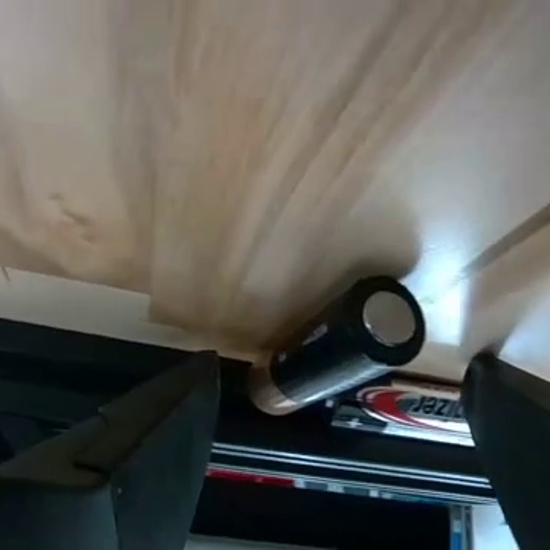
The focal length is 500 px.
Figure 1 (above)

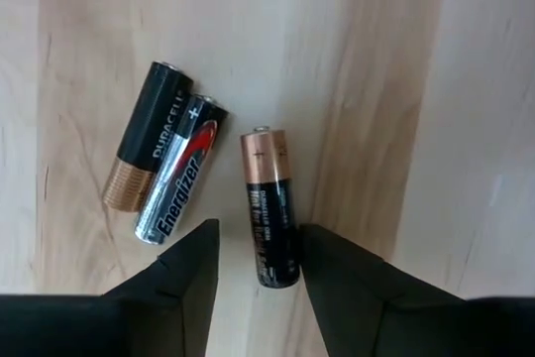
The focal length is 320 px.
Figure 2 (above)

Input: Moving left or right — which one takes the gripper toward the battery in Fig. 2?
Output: left
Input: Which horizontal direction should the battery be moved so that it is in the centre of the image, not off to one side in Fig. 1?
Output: left
